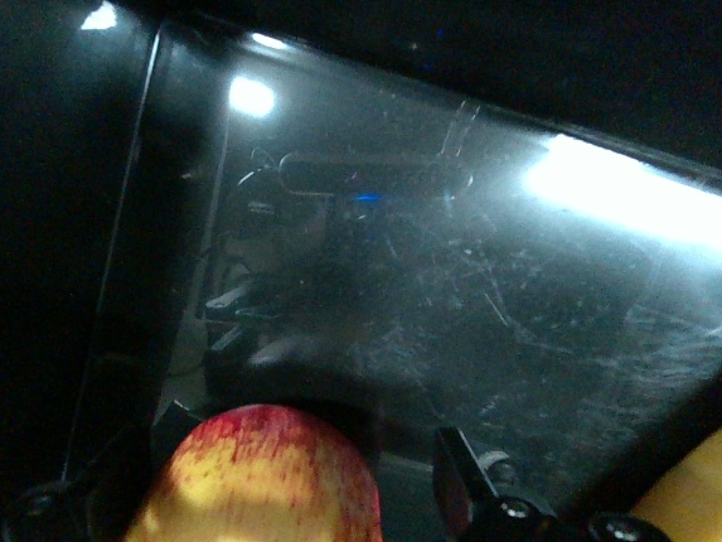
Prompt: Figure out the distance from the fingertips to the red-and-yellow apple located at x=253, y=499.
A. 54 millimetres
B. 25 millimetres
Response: A.

